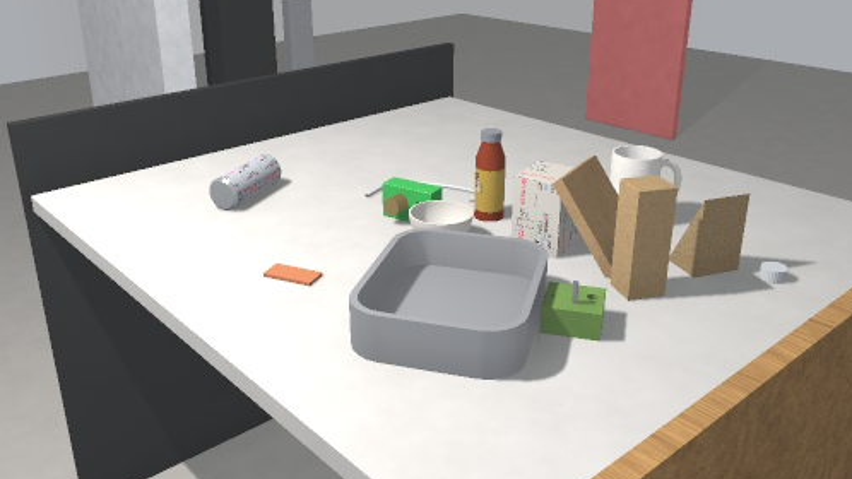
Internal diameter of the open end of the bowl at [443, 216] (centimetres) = 8
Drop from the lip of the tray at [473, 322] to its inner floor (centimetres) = 5
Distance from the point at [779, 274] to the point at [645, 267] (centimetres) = 18
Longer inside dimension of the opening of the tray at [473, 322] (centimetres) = 21
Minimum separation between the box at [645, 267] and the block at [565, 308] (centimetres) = 5
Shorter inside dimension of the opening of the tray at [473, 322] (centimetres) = 18
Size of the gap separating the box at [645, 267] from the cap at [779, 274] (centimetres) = 14
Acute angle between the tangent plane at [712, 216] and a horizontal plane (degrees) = 90
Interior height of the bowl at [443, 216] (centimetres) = 4
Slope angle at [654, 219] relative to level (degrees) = 90
